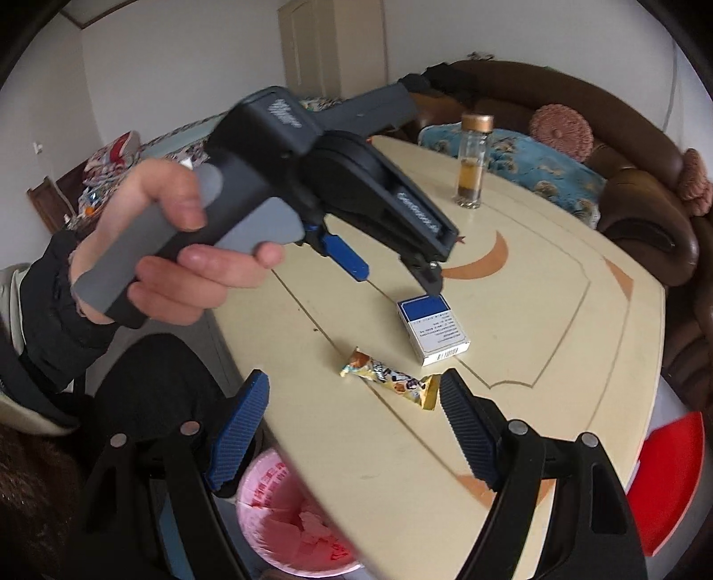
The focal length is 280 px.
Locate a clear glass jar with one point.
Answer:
[472,163]

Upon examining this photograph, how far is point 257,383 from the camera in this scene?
0.102 metres

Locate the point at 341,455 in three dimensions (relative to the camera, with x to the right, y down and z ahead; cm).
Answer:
(-1.2, 15.5, 24.5)

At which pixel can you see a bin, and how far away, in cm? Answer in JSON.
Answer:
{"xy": [289, 522], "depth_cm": 44.2}

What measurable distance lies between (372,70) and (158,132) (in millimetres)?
2511

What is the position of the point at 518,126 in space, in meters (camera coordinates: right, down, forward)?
(0.934, -0.989, 1.108)

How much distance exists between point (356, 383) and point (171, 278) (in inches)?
9.20

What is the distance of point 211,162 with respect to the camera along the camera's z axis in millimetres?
106

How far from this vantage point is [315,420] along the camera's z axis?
0.895 ft

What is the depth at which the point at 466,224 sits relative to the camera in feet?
1.599

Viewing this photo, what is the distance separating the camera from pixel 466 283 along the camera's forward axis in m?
0.385

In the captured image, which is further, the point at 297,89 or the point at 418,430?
the point at 297,89

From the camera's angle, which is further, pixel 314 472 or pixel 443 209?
pixel 443 209

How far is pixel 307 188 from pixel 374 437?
238 millimetres

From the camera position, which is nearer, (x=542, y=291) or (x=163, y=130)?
(x=542, y=291)

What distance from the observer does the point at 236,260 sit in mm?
128

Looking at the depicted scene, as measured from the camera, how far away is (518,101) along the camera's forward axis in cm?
108.1

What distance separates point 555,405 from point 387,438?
0.209 meters

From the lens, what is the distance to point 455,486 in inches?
8.28
